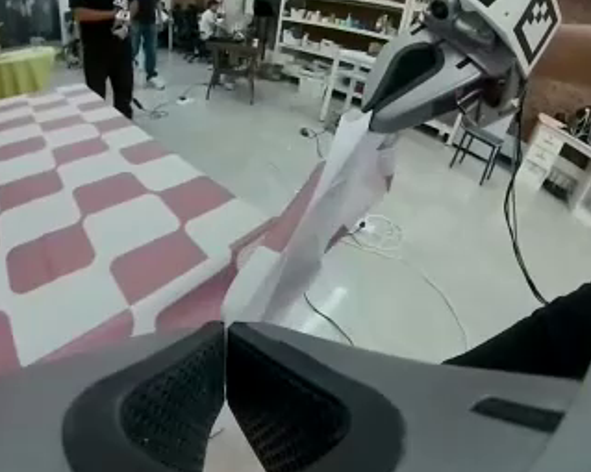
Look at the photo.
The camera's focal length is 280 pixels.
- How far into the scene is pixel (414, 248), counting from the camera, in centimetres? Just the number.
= 160
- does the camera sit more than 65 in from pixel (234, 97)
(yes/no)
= Yes.
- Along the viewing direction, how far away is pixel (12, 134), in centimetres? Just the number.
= 31
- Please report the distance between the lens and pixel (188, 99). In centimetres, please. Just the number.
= 273
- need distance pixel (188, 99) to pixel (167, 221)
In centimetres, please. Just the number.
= 308
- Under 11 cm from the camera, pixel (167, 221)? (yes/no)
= No.
